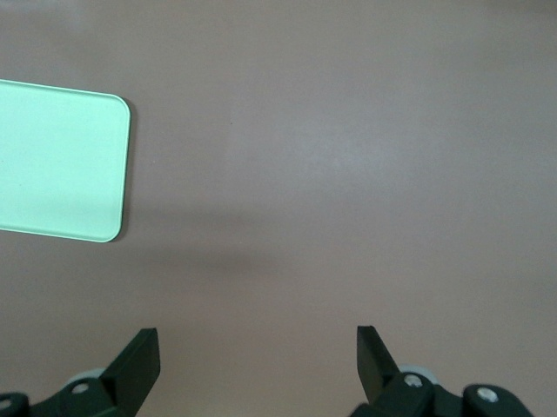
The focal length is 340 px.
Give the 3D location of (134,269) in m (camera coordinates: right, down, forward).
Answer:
(-0.272, 0.112, 0.625)

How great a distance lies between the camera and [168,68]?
0.587 meters

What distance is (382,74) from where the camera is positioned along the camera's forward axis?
0.585 meters

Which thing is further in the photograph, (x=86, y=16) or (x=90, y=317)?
(x=90, y=317)

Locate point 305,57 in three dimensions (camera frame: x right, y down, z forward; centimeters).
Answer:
(4.4, -26.5, 58.3)

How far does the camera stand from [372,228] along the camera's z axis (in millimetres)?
613

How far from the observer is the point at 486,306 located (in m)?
0.626

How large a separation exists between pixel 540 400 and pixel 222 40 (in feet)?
2.944

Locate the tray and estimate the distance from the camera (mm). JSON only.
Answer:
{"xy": [57, 161], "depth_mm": 603}

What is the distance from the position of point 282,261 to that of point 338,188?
6.68 inches

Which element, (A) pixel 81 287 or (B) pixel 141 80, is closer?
(B) pixel 141 80

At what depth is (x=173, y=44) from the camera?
583 millimetres

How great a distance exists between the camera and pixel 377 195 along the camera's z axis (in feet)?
1.991

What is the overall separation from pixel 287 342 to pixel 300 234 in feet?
0.685

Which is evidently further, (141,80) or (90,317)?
(90,317)

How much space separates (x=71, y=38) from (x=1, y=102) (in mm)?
171

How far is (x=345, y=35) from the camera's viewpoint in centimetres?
57.9

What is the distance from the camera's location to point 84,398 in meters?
0.098
